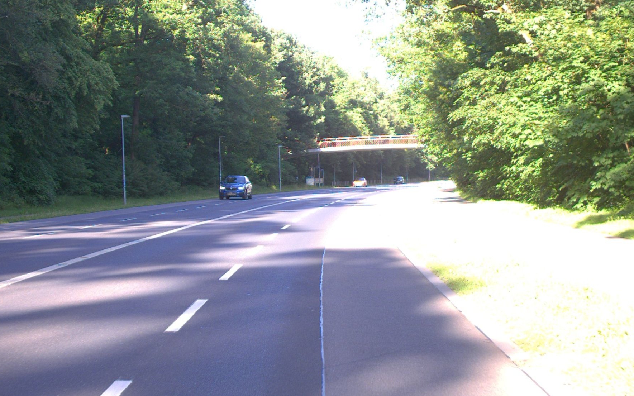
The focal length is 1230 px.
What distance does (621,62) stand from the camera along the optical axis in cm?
3453

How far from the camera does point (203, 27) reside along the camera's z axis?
7925 centimetres

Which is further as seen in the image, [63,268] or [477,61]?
[477,61]

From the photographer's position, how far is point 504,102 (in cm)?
4671

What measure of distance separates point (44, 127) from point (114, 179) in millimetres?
19176

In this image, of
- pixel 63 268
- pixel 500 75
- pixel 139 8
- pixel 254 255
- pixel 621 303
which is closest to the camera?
pixel 621 303

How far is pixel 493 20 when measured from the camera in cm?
4960

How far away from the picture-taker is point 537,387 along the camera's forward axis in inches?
365

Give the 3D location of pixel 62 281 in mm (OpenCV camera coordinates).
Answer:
(-3701, 1210, 17866)

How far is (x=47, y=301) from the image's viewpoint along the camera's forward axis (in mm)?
15008

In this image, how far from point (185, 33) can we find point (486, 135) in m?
30.1

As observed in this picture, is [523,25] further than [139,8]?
No

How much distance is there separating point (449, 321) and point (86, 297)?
480cm

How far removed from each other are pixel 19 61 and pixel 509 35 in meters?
21.2

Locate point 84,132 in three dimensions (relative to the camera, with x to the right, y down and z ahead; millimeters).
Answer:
(-14357, -4053, 76020)

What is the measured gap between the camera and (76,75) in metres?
61.9

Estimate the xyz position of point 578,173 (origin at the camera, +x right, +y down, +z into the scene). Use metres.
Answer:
(8.88, -0.82, 41.63)

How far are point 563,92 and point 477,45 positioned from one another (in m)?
23.2

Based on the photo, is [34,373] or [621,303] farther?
[621,303]

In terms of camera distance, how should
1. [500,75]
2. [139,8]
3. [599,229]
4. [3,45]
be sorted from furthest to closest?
[139,8], [3,45], [500,75], [599,229]

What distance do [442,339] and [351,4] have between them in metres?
35.5

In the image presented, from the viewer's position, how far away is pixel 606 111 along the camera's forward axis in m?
34.6

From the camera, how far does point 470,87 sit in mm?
51906
